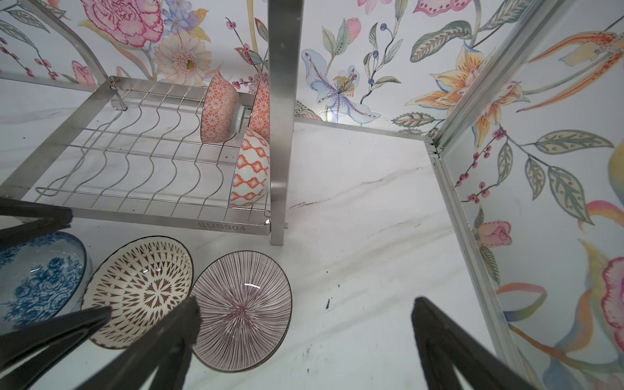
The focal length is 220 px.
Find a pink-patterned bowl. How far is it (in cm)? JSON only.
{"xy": [222, 95], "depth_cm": 35.5}
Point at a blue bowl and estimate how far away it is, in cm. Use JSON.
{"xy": [46, 267], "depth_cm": 29.0}
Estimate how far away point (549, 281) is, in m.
0.320
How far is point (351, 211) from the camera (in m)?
0.408
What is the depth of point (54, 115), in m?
0.463
